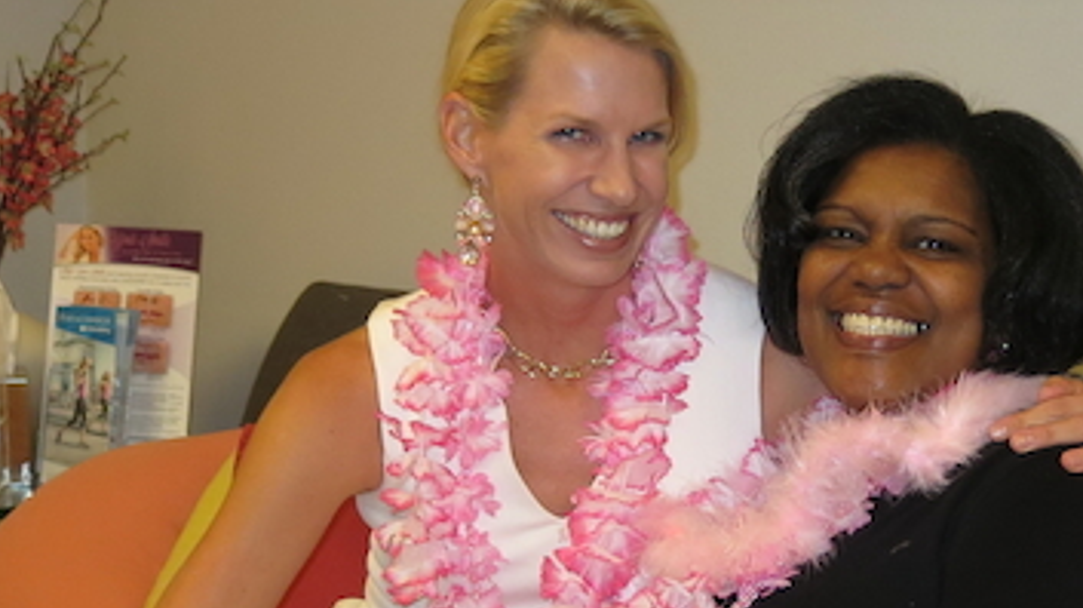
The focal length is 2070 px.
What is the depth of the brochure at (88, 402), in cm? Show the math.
Endpoints: (69, 305), (53, 476)
True span ≈ 25.5 cm
Span in the image = sqrt((69 - 53)^2 + (476 - 305)^2) = 172 px
Depth = focal length * true span / span in the image = 2070 * 25.5 / 172 = 306.9 cm
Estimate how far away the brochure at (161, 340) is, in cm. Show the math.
Endpoints: (124, 226), (126, 443)
True span ≈ 32.1 cm
Span in the image = sqrt((126 - 124)^2 + (443 - 226)^2) = 217 px
Depth = focal length * true span / span in the image = 2070 * 32.1 / 217 = 306.2 cm
